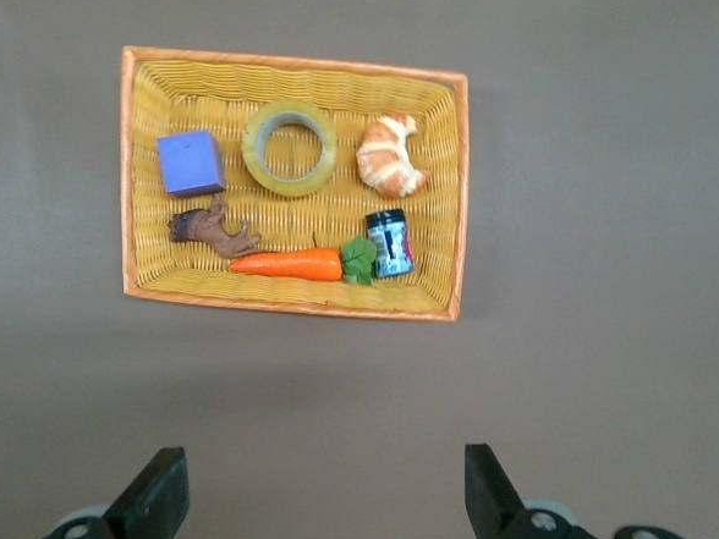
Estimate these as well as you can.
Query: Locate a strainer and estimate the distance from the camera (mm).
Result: There isn't a strainer in this view.
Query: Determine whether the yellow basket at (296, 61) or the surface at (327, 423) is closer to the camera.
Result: The yellow basket at (296, 61) is closer to the camera.
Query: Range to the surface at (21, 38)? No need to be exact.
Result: Roughly 595 mm.
